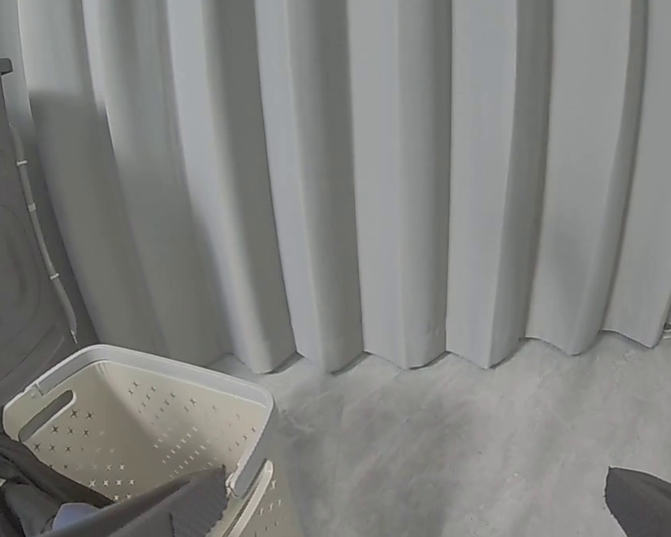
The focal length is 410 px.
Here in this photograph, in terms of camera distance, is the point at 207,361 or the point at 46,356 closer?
the point at 46,356

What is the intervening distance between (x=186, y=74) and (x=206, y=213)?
302 millimetres

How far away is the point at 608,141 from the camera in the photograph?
0.709 metres

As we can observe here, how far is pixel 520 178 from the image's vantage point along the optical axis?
77.5 cm

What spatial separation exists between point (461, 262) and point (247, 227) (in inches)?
18.92

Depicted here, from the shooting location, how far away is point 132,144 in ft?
2.752

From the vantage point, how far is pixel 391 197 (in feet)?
2.733

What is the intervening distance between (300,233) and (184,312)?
381 mm

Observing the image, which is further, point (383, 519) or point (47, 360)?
point (47, 360)

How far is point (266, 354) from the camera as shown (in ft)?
3.352

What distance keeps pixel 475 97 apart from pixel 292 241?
0.489 m

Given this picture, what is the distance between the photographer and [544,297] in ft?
3.080

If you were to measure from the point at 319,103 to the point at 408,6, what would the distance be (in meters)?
0.248

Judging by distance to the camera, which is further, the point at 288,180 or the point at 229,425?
the point at 288,180

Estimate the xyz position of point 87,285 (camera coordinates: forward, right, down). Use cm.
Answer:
(98.4, -63.1, 4.1)

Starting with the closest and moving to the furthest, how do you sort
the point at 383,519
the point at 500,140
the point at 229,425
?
the point at 229,425
the point at 383,519
the point at 500,140

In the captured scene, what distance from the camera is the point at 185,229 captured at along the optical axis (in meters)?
0.970

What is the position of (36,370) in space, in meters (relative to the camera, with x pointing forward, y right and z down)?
(0.753, -0.619, 0.204)

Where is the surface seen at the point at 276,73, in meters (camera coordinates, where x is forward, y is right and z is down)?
(0.769, -0.124, -0.380)

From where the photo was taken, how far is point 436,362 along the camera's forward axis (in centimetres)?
103.3

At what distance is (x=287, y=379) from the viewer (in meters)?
1.043

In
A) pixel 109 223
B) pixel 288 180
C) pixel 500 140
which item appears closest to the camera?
pixel 500 140

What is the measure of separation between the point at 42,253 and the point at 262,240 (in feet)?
1.583
